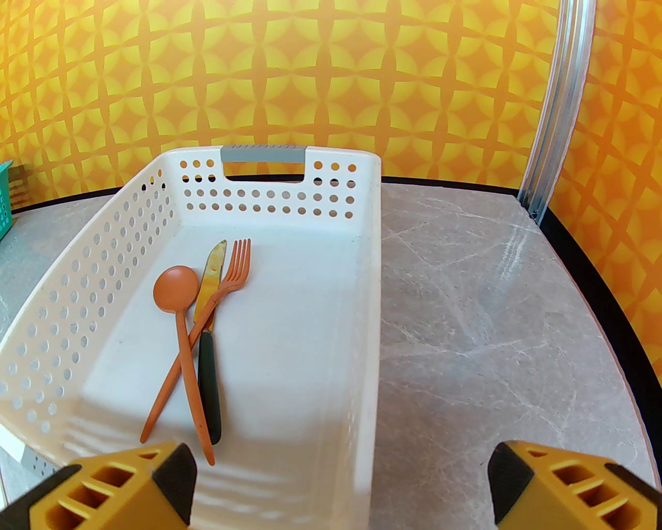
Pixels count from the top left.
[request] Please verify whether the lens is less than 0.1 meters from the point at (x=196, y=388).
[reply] No.
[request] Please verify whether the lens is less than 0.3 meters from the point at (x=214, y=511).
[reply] Yes.
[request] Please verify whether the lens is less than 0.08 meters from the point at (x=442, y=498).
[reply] No.
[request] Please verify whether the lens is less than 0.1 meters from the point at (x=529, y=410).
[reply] No.
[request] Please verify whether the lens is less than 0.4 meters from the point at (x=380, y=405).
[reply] Yes.
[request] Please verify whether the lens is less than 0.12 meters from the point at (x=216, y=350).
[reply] No.
